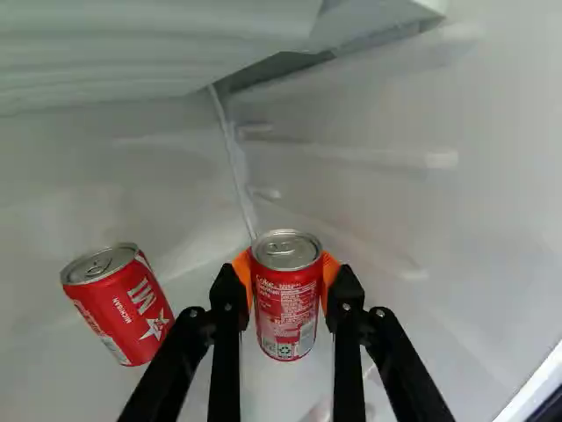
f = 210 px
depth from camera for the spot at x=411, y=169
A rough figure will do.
Around 14 cm.
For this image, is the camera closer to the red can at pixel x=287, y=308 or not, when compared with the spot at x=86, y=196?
yes
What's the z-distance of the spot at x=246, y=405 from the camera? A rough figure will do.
About 16 cm from the camera.
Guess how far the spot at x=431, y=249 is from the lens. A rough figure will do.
15 cm, roughly.
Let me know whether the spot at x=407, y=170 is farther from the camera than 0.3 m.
no
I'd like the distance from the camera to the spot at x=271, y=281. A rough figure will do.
Somewhere near 14 cm.
